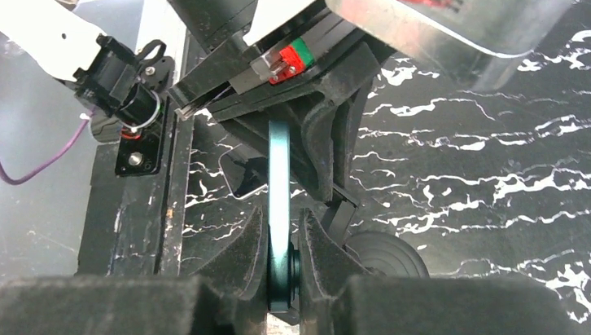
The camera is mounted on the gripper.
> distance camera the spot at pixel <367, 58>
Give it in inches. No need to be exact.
4 in.
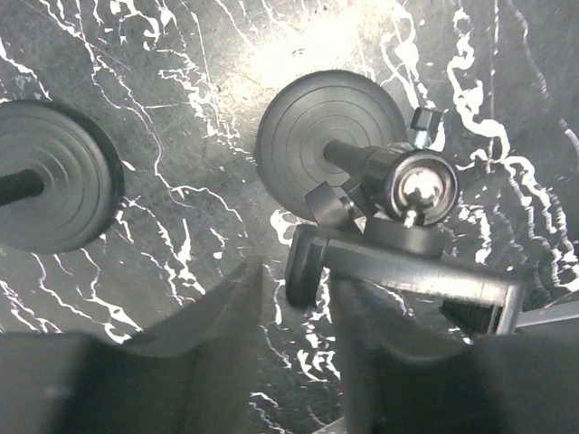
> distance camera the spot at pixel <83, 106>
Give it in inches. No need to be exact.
11 in.
